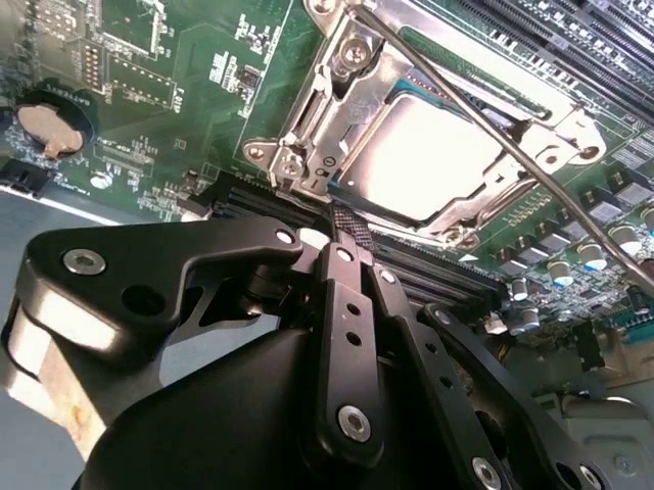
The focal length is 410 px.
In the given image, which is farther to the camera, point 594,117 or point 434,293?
point 434,293

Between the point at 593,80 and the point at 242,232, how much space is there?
102 mm

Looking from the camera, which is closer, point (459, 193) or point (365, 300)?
point (365, 300)

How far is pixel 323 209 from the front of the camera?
0.159 meters

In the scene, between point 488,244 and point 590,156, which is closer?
point 590,156

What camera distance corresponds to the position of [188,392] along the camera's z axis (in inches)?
2.45

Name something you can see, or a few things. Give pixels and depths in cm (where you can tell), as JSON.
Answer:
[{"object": "cpu", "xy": [428, 169], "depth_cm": 13.1}, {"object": "thin wire lever", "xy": [480, 121]}]

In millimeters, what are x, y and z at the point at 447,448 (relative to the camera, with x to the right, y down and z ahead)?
(20, 34, 67)

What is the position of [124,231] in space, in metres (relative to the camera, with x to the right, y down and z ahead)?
(-0.041, -0.003, 0.081)

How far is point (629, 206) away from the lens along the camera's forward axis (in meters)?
0.142

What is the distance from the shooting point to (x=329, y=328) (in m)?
0.083

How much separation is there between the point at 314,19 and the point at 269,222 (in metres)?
0.054

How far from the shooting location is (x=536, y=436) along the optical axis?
3.35 inches

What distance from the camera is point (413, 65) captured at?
0.345 feet

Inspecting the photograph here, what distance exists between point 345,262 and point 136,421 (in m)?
0.072

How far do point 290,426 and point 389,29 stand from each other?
0.093 meters

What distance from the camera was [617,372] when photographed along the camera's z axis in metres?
0.199

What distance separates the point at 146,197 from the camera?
169mm
